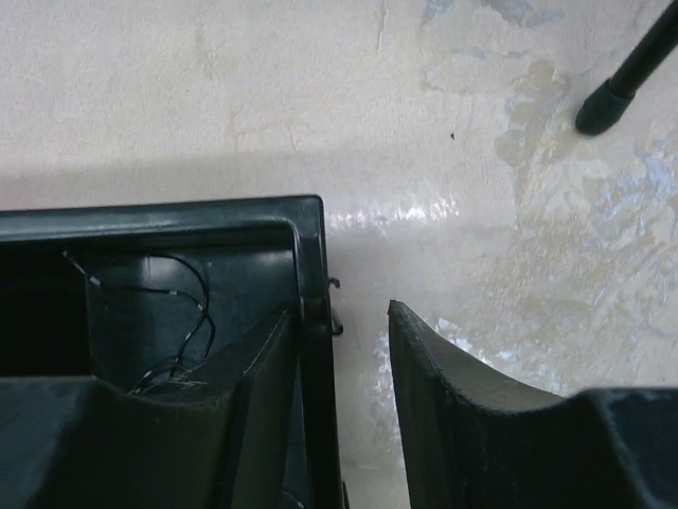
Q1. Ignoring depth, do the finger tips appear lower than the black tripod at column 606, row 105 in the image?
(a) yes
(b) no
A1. a

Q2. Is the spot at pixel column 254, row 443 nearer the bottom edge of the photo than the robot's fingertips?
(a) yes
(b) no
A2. a

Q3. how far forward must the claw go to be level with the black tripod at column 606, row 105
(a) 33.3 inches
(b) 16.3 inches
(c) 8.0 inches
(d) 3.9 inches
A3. d

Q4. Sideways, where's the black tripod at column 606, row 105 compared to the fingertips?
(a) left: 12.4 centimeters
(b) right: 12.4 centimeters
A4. b

